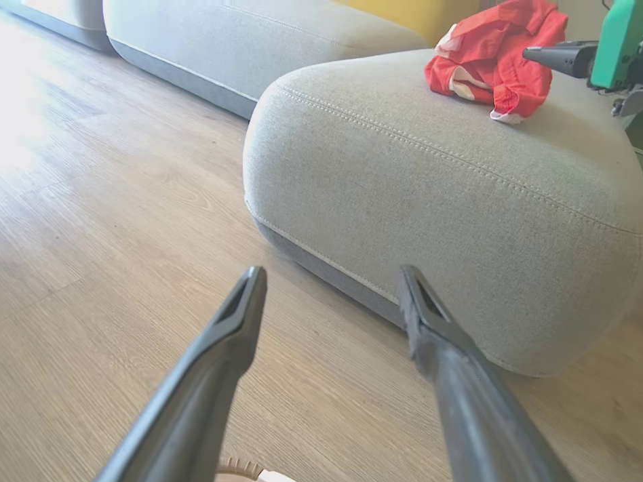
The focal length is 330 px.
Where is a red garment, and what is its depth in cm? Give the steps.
Location: (494, 62)
Edges: (451, 28), (551, 74)
Apparent size = √((551 - 451)² + (74 - 28)²) = 110 px
Actual size ≈ 13.7 cm
Distance from the camera = focal length · actual size / apparent size = 330 · 13.7 / 110 = 41.1 cm
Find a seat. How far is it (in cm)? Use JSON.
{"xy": [440, 190], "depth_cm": 38.3}
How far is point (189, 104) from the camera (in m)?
1.133
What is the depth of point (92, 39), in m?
1.280
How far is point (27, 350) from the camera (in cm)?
44.5
